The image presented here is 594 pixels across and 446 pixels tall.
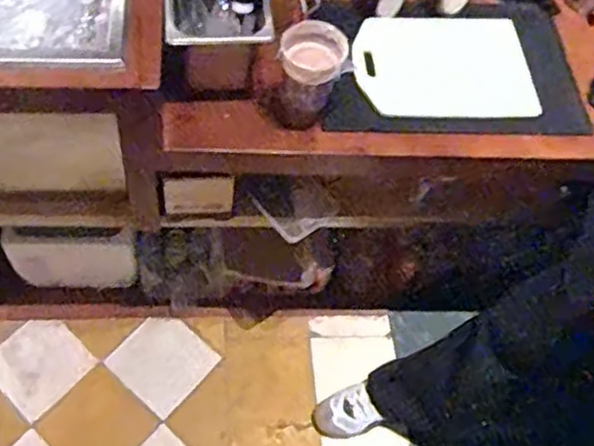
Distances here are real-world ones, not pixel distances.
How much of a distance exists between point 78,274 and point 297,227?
62.5cm

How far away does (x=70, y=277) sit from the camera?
161.2cm

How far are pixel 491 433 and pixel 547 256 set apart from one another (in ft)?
1.33

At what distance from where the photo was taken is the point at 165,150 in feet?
3.63

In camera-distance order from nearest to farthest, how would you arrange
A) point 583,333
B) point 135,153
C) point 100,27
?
1. point 100,27
2. point 135,153
3. point 583,333

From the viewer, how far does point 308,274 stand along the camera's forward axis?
1597 mm

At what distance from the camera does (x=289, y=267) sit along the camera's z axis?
1610mm

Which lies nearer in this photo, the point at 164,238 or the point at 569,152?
the point at 569,152

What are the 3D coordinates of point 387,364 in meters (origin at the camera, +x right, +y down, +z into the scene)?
(0.203, 0.324, 1.624)

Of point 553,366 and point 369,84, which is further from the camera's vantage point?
point 553,366

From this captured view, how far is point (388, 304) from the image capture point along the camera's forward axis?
1721 millimetres

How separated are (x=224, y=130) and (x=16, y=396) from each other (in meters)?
0.83

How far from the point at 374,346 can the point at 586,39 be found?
0.81m

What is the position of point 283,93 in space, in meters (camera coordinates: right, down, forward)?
(-0.023, -0.210, 1.103)

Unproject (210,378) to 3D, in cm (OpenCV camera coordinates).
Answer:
(-20.4, 36.3, 159.9)

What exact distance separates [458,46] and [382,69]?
0.484ft

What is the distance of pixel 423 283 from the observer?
1658mm

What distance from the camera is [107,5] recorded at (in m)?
1.02

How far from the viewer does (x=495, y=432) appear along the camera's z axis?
157.1cm

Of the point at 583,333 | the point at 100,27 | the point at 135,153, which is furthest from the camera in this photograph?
the point at 583,333

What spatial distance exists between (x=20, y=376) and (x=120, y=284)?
310mm

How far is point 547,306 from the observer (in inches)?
60.12

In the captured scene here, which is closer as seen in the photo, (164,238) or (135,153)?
(135,153)
